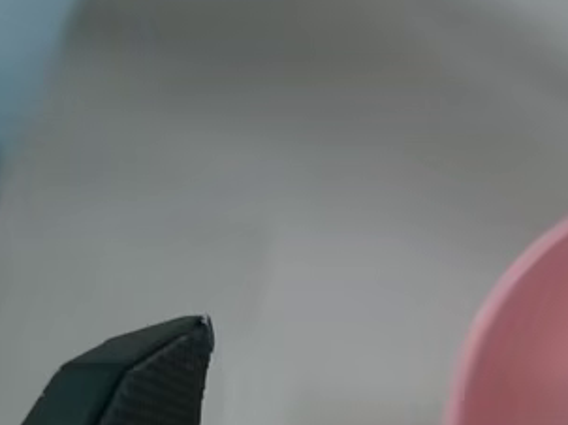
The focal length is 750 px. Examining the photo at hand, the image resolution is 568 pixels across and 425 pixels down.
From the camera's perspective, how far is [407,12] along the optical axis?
0.25 metres

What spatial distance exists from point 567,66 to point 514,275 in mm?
137

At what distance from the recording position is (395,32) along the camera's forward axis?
24.2 centimetres

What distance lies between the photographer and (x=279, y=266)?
0.20 m

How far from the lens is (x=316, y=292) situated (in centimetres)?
18.8

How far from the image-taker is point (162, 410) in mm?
85

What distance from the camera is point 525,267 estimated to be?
124 millimetres

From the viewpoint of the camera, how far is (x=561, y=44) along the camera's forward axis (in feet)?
0.79

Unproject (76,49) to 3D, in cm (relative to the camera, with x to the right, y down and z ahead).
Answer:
(-6.3, -5.0, 24.2)

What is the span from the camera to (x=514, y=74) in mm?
233

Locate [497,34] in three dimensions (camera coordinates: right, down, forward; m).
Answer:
(0.071, -0.059, 0.242)

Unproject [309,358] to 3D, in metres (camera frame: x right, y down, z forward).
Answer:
(0.006, 0.034, 0.173)

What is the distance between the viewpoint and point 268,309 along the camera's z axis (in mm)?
186
